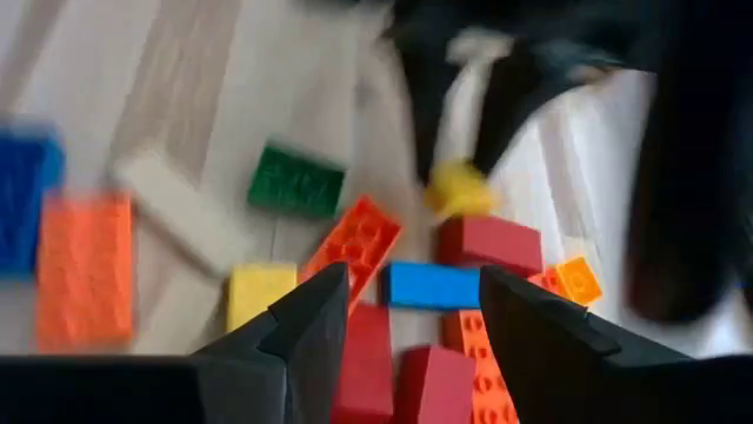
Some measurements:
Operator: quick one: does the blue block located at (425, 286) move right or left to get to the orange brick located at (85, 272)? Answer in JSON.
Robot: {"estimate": "left"}
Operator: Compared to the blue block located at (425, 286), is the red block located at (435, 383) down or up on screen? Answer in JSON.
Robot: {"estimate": "down"}
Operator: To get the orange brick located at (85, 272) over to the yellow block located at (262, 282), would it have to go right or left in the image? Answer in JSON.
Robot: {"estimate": "right"}
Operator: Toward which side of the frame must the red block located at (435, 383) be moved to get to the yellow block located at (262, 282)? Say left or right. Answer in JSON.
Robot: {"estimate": "left"}
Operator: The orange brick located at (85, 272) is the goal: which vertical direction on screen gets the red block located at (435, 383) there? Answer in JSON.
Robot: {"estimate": "up"}
